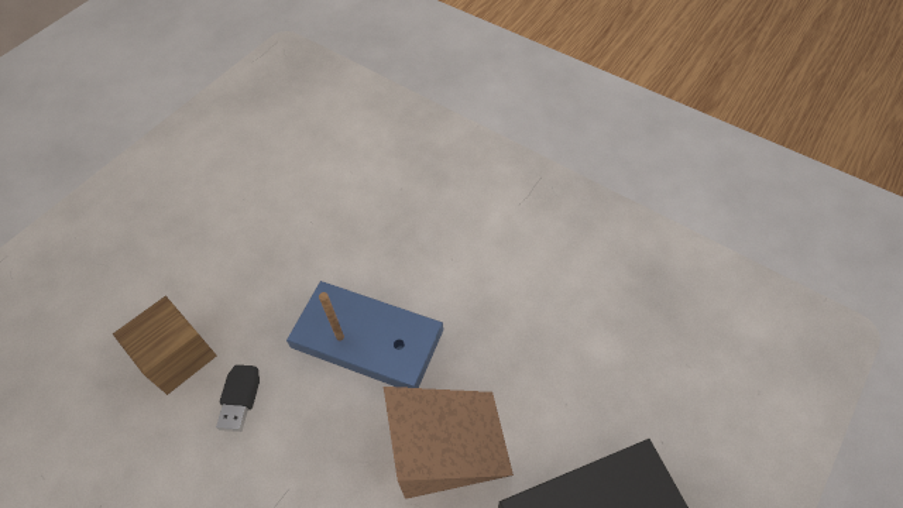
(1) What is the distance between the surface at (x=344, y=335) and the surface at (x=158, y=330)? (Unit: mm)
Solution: 91mm
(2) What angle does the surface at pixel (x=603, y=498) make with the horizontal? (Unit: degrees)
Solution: 0°
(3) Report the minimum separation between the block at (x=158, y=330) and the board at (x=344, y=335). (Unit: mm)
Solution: 38mm
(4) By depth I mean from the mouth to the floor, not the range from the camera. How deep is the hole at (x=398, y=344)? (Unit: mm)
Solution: 9mm
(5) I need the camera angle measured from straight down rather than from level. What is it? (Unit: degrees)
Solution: 32°
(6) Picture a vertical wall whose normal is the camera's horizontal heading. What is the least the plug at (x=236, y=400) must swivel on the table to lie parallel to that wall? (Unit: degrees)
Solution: 85°
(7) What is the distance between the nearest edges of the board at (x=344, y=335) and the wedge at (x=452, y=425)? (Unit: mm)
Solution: 7mm
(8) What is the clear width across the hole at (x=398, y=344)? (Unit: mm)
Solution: 6mm
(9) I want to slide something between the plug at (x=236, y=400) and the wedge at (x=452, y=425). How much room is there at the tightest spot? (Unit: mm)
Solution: 70mm
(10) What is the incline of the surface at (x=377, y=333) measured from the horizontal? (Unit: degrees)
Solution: 0°
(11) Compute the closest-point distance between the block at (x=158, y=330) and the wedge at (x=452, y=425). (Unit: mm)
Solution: 99mm
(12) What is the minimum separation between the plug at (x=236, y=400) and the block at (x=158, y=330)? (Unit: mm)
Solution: 14mm
